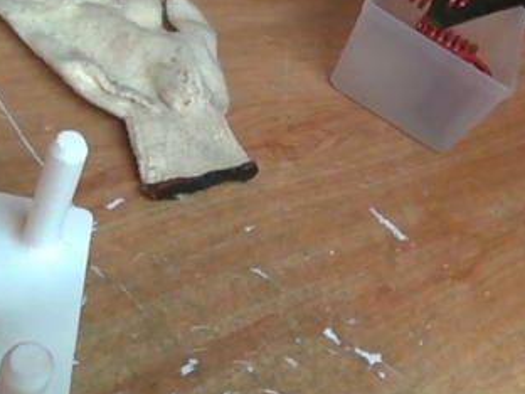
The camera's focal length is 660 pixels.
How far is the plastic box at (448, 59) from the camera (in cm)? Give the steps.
Actual size ≈ 10.5 cm
Opposite edges: (363, 6), (507, 97)
Apparent size = √((507 - 363)² + (97 - 6)²) = 170 px
Depth = focal length × actual size / apparent size = 660 × 10.5 / 170 = 40.8 cm
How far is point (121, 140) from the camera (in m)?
0.342
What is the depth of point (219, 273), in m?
0.307
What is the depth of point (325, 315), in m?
0.314
